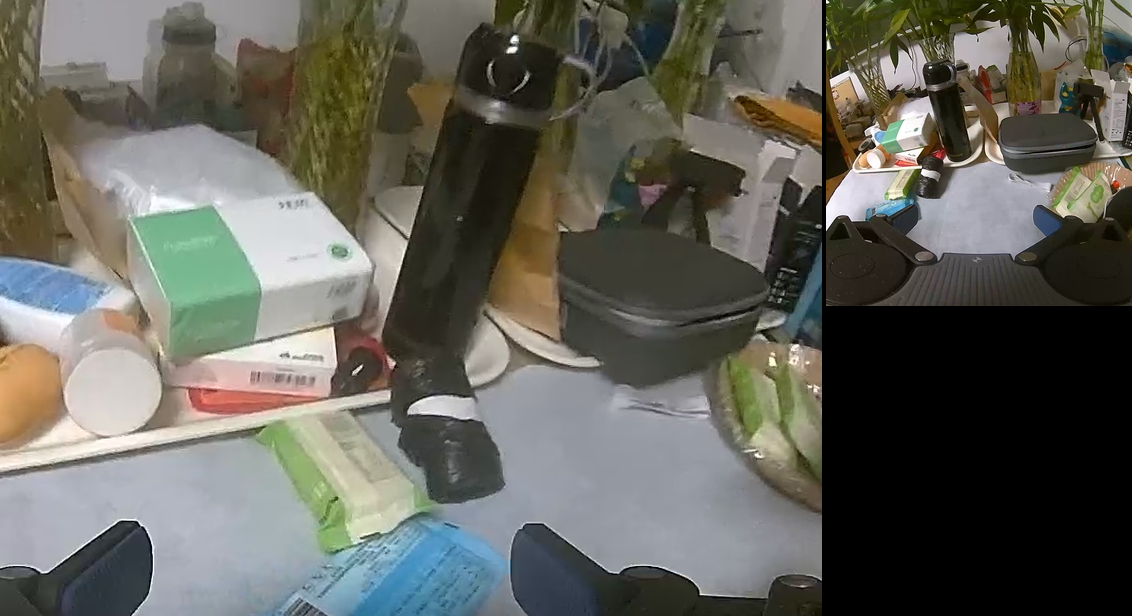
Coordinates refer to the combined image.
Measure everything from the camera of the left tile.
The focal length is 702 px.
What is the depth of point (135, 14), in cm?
87.6
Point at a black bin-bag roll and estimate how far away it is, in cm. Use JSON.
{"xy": [447, 438], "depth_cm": 40.3}
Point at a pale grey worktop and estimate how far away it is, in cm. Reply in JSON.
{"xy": [603, 481], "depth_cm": 44.3}
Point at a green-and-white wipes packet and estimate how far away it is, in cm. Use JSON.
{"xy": [350, 477], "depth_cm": 36.9}
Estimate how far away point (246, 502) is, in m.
0.372
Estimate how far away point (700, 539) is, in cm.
41.1
